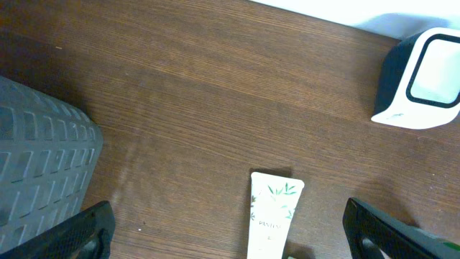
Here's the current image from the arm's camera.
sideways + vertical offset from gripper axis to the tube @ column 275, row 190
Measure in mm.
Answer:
65 right and 153 down
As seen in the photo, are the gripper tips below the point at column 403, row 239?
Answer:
no
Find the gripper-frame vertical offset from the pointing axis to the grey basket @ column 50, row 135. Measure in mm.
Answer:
27 down
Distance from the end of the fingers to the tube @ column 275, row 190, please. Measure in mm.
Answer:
254
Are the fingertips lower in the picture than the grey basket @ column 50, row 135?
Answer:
yes
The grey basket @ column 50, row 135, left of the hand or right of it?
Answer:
left
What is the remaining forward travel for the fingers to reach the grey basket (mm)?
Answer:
119
